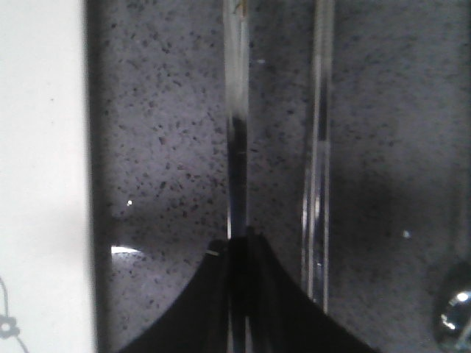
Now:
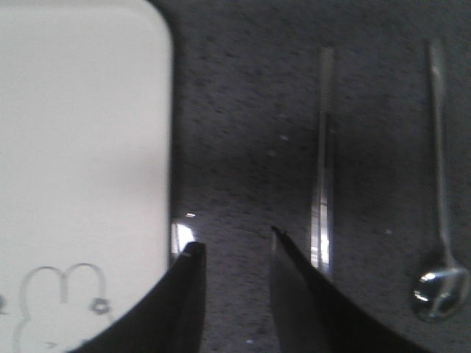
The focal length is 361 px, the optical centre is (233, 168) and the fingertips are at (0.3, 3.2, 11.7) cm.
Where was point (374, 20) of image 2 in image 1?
out of view
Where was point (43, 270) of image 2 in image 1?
out of view
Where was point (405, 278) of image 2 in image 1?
[427, 297]
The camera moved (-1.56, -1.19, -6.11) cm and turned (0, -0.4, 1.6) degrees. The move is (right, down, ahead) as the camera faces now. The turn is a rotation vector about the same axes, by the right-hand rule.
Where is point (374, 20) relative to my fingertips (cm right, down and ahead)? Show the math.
Same point in image 1: out of view, so can't triangulate
Estimated depth ≈ 22.2 cm
Right of the camera = (x − centre x) × depth ÷ focal length = (374 − 233) × 22.2 ÷ 361 = 8.7 cm
Down from the camera = (y − centre y) × depth ÷ focal length = (20 − 168) × 22.2 ÷ 361 = -9.1 cm
From the fingertips = (right, down, depth) − fingertips = (8.7, -9.1, 22.2) − (0.3, 3.2, 11.7) = (8.4, -12.3, 10.5) cm
Between the fingers? no
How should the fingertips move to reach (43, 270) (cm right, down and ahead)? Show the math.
Same point in image 1: out of view, so can't triangulate
Estimated depth ≈ 21.5 cm
Right of the camera = (x − centre x) × depth ÷ focal length = (43 − 233) × 21.5 ÷ 361 = -11.3 cm
Down from the camera = (y − centre y) × depth ÷ focal length = (270 − 168) × 21.5 ÷ 361 = 6.1 cm
From the fingertips = (right, down, depth) − fingertips = (-11.3, 6.1, 21.5) − (0.3, 3.2, 11.7) = (-11.6, 2.9, 9.8) cm
Between the fingers? no
